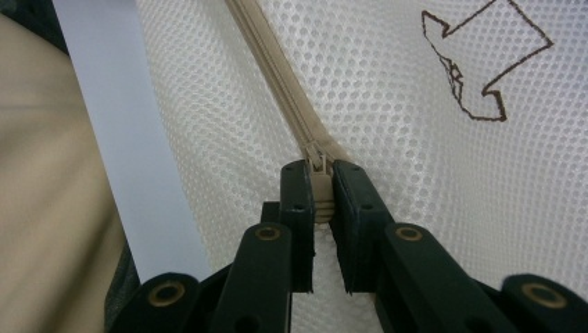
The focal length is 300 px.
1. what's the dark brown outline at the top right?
It's an arrow-like shape stitched onto the white mesh.
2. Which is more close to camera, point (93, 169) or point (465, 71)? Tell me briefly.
Should be point (465, 71).
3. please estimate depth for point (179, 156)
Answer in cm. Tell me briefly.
Estimated at 13.5 centimeters.
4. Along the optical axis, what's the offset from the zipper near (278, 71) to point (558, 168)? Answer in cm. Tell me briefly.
Roughly 4.0 centimeters.
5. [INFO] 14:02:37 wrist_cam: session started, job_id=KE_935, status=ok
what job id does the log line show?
KE_935
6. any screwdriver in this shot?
No, there's no screwdriver in view.
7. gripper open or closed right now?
It's closed, with the jaws pinched around something tan.
